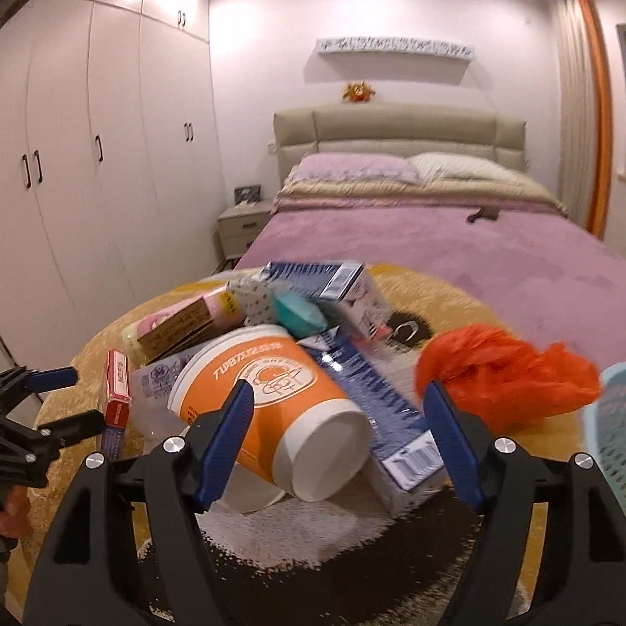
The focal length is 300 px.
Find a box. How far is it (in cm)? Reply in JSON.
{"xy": [343, 290], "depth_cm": 21.1}
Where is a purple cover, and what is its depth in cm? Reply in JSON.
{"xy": [539, 270], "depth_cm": 80.1}
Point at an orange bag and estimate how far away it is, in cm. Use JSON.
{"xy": [496, 377], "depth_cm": 17.6}
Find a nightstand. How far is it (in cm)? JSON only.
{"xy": [239, 225], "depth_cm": 197.2}
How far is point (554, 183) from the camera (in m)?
1.950
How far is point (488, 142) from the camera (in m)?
1.748
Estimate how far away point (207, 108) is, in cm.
166.1
